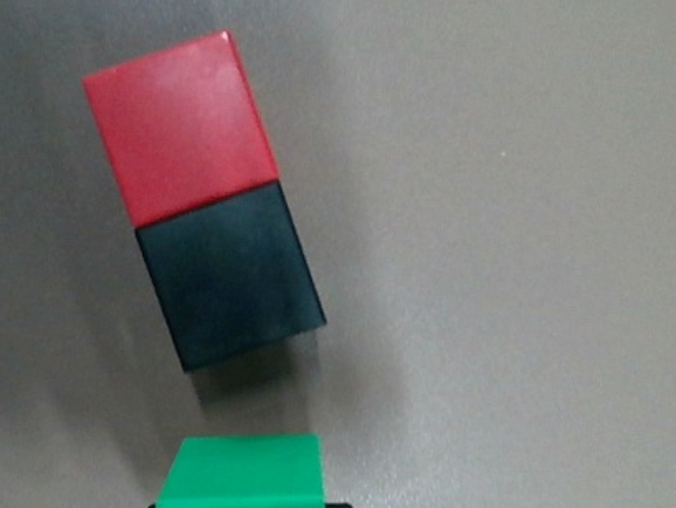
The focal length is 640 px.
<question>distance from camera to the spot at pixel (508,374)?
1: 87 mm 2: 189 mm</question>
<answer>2</answer>
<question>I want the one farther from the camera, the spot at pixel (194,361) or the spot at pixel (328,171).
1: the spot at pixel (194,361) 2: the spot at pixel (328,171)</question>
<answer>2</answer>
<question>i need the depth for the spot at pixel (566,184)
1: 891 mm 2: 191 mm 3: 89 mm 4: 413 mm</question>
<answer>2</answer>
